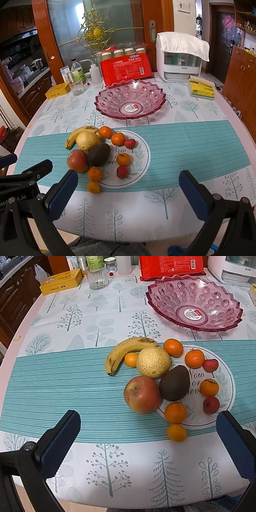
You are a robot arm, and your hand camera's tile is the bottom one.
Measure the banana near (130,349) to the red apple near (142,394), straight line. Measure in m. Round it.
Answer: approximately 0.13m
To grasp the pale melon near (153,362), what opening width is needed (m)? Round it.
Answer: approximately 0.07m
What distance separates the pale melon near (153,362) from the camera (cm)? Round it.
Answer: approximately 29cm
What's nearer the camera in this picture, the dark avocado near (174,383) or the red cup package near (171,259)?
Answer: the dark avocado
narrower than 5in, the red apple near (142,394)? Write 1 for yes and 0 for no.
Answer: 1
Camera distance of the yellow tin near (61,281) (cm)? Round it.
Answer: approximately 54cm
